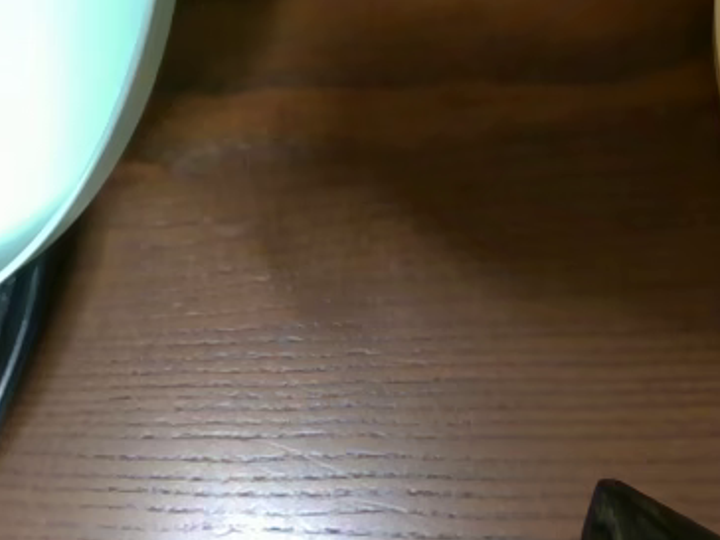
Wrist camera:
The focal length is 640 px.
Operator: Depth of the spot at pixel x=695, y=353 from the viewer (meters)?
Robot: It's about 0.170 meters away.
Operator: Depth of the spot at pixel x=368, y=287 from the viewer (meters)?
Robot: It's about 0.175 meters away.
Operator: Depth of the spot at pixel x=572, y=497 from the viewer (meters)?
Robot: It's about 0.172 meters away.
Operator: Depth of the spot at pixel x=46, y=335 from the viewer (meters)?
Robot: It's about 0.181 meters away.
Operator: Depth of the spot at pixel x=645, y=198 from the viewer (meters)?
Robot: It's about 0.171 meters away.
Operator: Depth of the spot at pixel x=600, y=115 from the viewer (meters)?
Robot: It's about 0.171 meters away.
